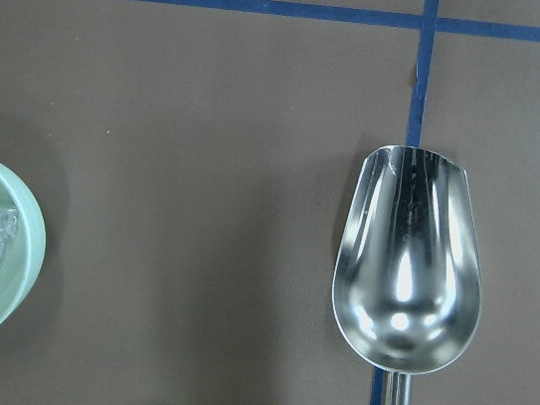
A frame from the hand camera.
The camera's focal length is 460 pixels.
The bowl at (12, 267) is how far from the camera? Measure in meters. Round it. I'd estimate 0.34 meters.
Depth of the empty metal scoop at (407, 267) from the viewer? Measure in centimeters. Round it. The camera is 31 centimeters from the empty metal scoop at (407, 267).
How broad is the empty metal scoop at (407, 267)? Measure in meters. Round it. Maybe 0.10 meters.
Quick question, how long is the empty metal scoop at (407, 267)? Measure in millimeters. Looks like 152 millimeters.
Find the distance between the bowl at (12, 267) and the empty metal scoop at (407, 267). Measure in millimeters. It comes to 285 millimeters.
